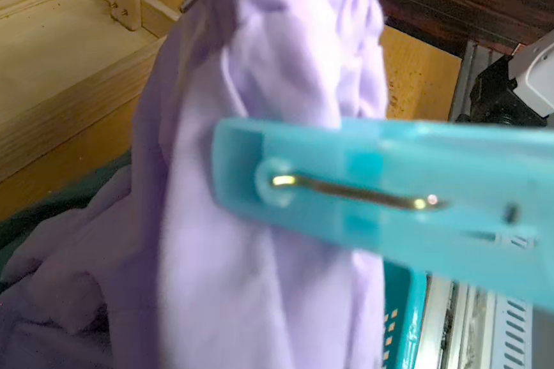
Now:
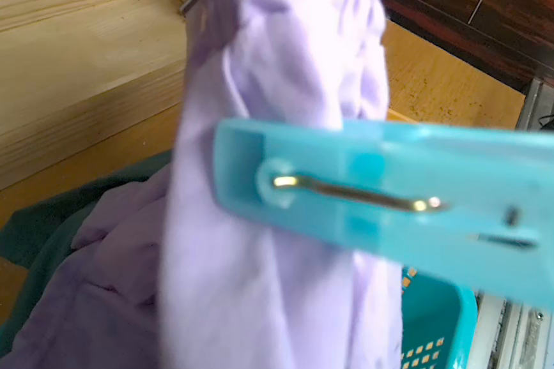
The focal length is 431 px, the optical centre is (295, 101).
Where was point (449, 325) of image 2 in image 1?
[401, 295]
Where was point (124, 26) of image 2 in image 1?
[46, 35]
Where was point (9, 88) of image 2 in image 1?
out of view
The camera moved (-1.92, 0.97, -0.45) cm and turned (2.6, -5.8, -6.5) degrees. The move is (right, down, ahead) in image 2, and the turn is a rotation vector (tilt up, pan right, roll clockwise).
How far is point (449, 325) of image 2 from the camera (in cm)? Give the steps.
Match in image 1: (401, 295)
Lens distortion: small, but non-square pixels can throw off triangulation
Estimated depth ≈ 33.3 cm
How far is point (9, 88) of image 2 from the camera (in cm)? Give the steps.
Match in image 1: out of view, so can't triangulate
Estimated depth ≈ 49.4 cm
